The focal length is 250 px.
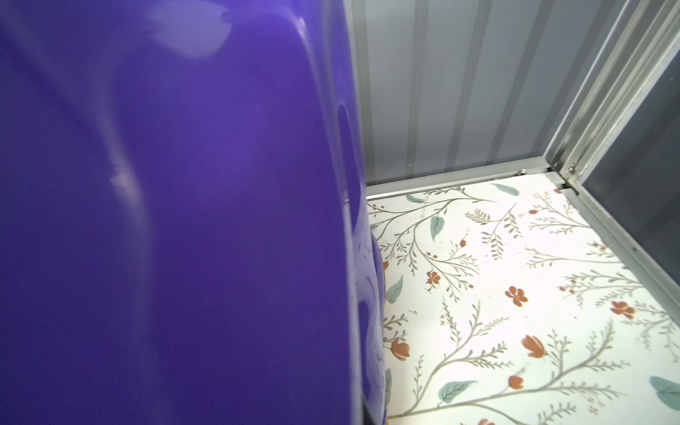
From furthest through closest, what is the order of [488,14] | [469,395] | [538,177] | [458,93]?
[538,177] → [458,93] → [488,14] → [469,395]

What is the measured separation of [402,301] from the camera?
0.25 meters

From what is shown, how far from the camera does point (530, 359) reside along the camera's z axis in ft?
0.70

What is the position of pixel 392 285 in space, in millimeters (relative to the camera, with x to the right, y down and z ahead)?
(54, 71, 265)

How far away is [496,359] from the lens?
215 millimetres

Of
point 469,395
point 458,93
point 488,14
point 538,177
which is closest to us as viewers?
point 469,395

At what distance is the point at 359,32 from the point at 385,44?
29mm

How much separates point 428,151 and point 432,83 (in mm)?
89

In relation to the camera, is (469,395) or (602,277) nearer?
(469,395)

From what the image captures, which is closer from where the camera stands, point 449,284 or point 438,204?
point 449,284

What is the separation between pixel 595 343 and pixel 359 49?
1.029ft

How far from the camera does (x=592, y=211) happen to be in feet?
0.97

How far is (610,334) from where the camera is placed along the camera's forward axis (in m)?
0.21

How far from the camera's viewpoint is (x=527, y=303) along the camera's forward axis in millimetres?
237

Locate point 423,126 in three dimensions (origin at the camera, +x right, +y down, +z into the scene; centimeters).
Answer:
(10.4, -10.2, 31.5)

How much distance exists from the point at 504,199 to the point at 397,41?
0.21m

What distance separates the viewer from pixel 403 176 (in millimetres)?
372

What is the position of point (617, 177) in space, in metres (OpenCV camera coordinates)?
(0.325, -0.039, 0.308)

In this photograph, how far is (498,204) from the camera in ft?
1.00

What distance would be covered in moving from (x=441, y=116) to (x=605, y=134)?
184 millimetres

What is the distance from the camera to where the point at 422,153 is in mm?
345

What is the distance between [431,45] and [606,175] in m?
0.27

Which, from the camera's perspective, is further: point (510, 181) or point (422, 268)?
point (510, 181)
